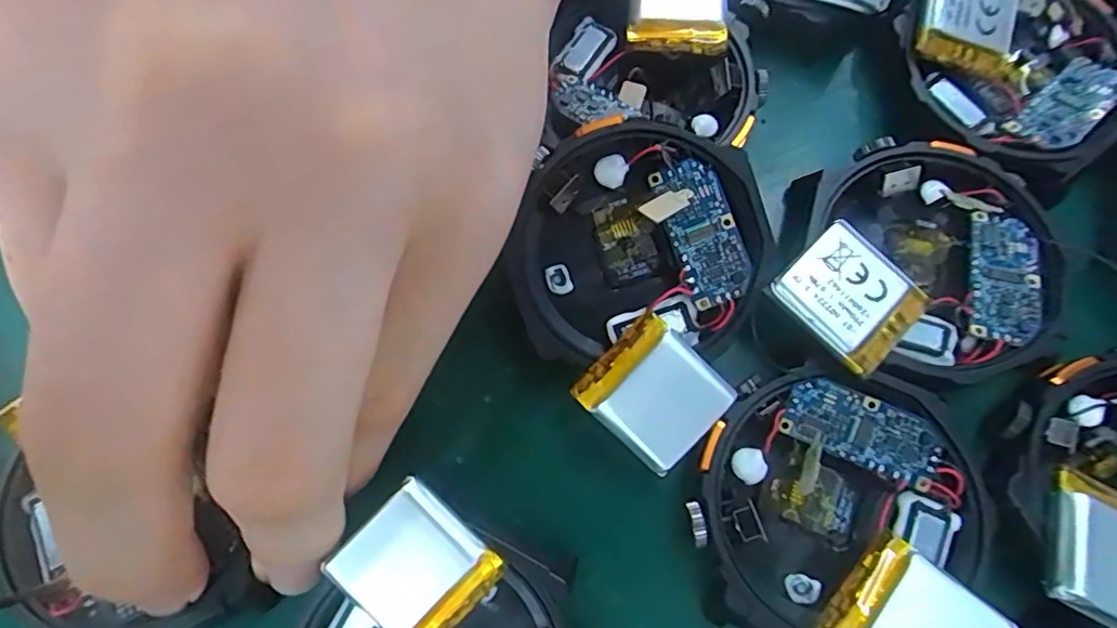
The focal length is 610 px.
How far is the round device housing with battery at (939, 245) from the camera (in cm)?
11.8
